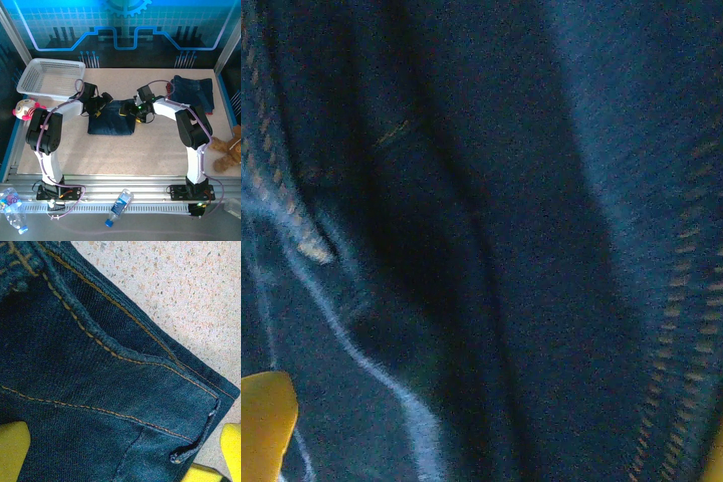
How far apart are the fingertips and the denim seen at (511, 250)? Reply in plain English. The gap from the gripper tips to the denim seen at (511, 250) is around 3.6 cm.
